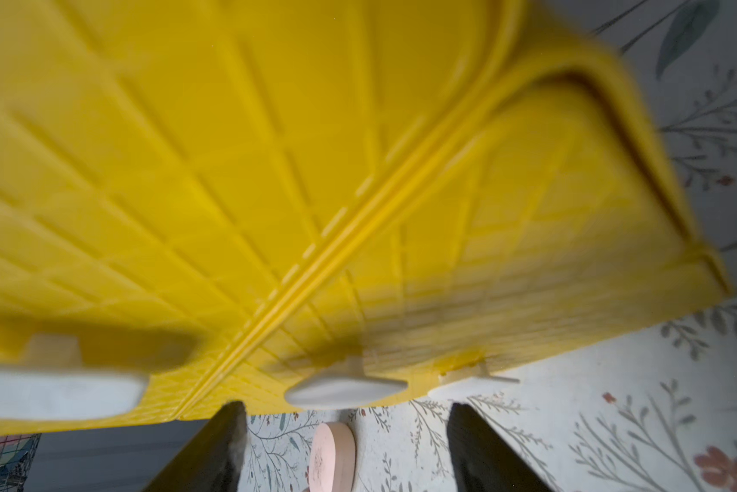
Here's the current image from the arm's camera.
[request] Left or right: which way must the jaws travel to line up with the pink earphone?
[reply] left
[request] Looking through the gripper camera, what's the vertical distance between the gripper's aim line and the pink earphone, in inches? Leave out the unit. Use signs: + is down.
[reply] 6.3
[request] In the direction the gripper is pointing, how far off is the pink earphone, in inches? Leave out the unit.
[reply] 3.1
